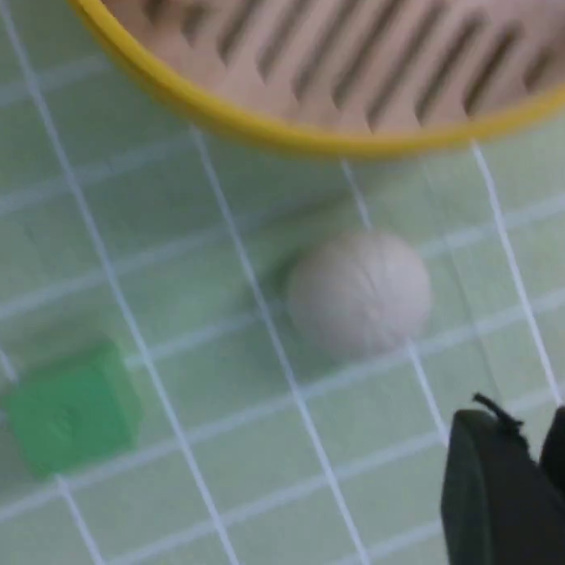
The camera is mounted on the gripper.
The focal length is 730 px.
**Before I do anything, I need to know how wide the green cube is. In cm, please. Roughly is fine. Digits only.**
4

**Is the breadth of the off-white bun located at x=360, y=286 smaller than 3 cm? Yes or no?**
No.

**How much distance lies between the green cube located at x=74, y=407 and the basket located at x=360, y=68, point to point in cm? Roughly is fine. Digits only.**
15

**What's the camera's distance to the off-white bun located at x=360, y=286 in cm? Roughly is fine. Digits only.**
24

